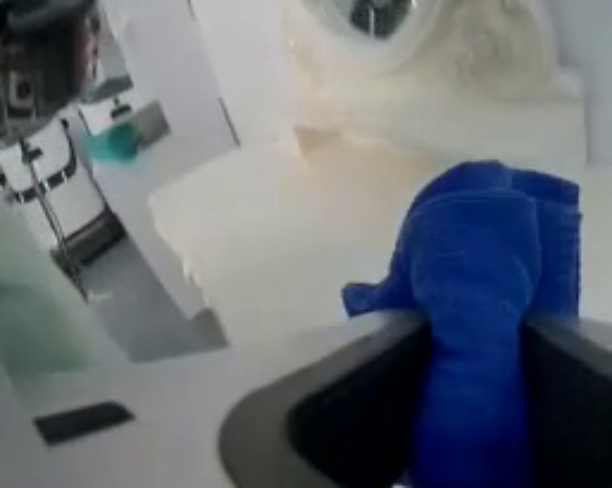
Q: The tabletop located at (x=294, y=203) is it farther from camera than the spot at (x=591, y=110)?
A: Yes.
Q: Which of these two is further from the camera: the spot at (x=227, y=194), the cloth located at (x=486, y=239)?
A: spot at (x=227, y=194)
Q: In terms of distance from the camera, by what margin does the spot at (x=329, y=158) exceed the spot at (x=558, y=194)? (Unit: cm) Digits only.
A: 64.4
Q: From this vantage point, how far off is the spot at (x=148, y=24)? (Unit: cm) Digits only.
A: 141.2
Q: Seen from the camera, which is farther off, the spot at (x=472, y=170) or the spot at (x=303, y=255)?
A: spot at (x=303, y=255)
